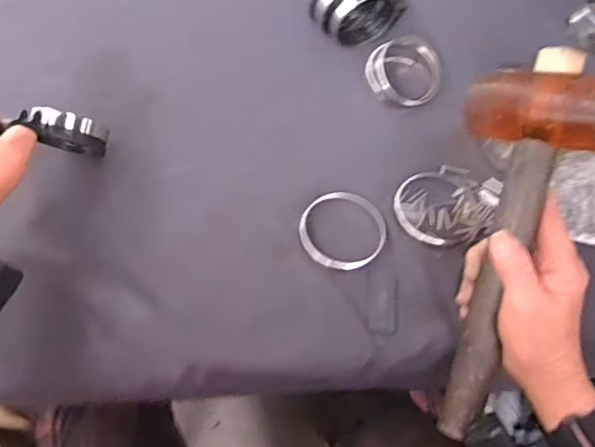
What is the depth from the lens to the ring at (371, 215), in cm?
46.6
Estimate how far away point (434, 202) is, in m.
0.473
